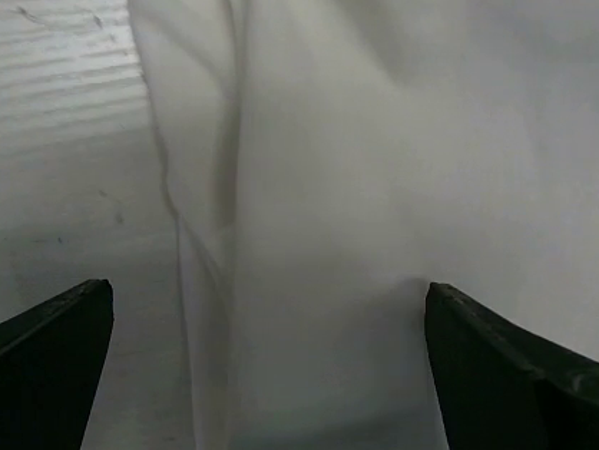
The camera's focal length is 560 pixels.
I need to know which of the surface at <80, 360> and the surface at <307, 429> is farther from the camera. Reply in plain English.
Answer:
The farther one is the surface at <307, 429>.
Can you measure the surface at <19, 260> to the surface at <80, 360>? Roughly is fine. Reply in plain English.
Answer:
Approximately 45 millimeters.
At what distance from the camera does the surface at <379, 381> appear? Roughly is fine. Reply in plain English.
Answer:
156 millimeters.
What depth does the camera see the surface at <19, 260> at? Roughly is fine. Reply in plain English.
Answer:
That's 155 millimeters.
Work out how far the surface at <338, 326> is from the surface at <379, 381>. Roughly is fine. Reply in plain English.
Answer:
Close to 20 millimeters.
How far away from the viewer does the surface at <338, 326> sit? Roughly is fine. Reply in plain English.
Answer:
It's about 152 millimeters away.
Looking at this photo, what's the depth of the surface at <178, 0>? Roughly is fine. Reply in plain English.
Answer:
Close to 153 millimeters.
